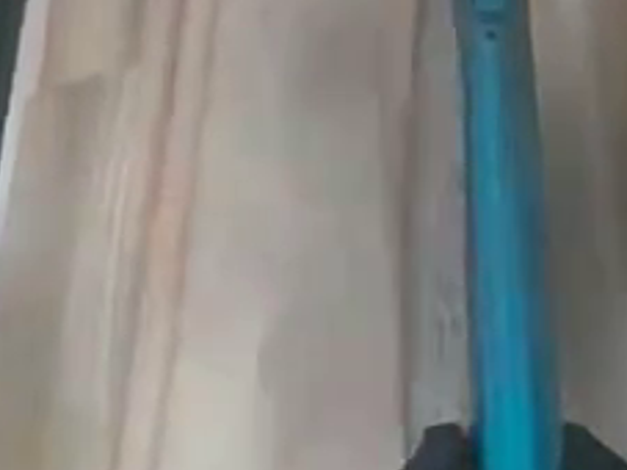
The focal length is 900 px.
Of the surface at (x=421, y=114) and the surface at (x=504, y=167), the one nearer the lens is the surface at (x=504, y=167).
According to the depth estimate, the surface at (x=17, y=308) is 0.256 metres from the camera.
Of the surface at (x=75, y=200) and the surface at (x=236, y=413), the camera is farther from the surface at (x=75, y=200).
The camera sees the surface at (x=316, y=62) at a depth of 0.252 metres.
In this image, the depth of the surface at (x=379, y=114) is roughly 0.234 metres.
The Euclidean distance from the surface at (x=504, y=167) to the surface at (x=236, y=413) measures 0.120 metres.
